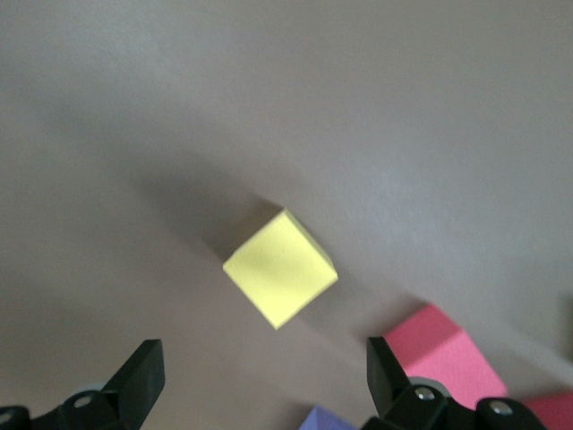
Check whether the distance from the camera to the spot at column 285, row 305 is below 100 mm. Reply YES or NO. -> NO
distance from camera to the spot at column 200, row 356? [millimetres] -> 314 mm
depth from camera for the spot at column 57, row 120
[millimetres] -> 295 mm
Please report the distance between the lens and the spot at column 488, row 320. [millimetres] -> 306 mm
